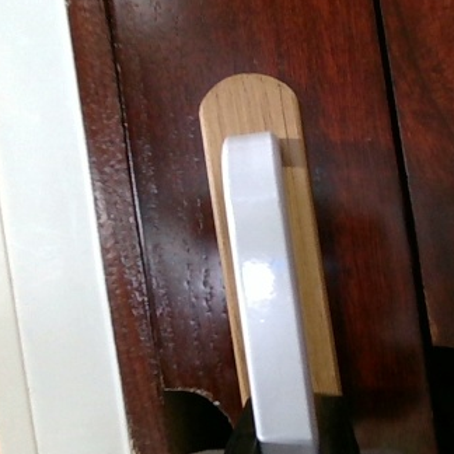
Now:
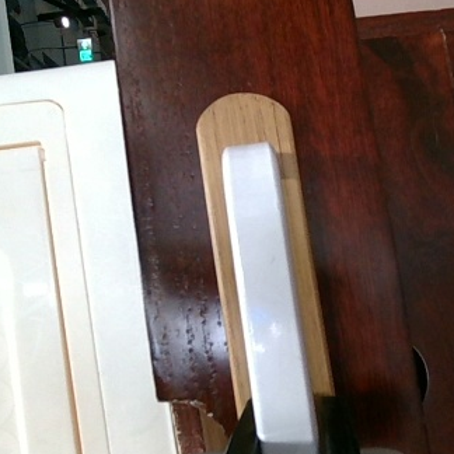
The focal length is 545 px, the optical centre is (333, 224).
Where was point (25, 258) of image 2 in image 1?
out of view
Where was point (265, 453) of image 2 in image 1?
on the gripper
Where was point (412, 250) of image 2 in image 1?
out of view
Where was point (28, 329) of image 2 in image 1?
out of view
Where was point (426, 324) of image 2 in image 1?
out of view
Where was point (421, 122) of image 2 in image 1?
out of view
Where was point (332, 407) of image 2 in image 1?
on the gripper
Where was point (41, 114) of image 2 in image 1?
out of view
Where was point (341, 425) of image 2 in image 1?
on the gripper
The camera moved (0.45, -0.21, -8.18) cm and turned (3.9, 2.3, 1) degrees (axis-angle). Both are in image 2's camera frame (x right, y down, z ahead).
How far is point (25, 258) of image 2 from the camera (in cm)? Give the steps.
Match in image 1: out of view, so can't triangulate
Depth by eye ≈ 24.2 cm
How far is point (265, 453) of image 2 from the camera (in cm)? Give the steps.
Match in image 1: it moves with the camera, so can't triangulate
Depth by eye ≈ 13.5 cm
